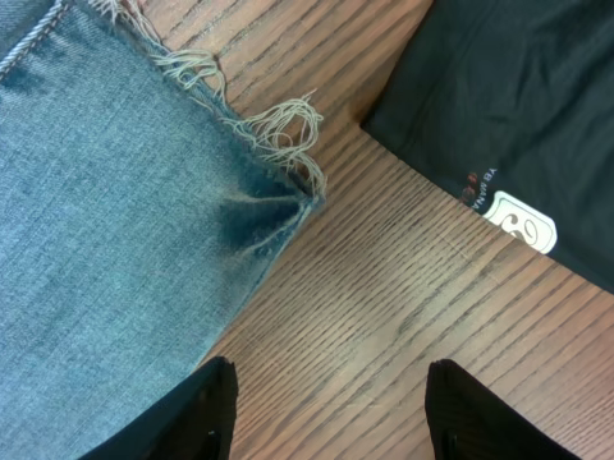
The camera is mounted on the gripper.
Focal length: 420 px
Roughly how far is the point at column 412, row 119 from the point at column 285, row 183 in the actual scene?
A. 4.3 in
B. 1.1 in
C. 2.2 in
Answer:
C.
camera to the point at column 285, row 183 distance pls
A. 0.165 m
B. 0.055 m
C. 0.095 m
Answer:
A.
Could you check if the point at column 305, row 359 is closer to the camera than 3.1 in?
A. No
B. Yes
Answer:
A.
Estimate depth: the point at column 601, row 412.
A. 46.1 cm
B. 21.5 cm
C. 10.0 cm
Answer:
B.
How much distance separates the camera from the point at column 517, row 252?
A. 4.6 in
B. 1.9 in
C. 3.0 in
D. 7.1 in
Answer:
D.
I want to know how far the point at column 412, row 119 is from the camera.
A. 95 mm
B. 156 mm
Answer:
B.
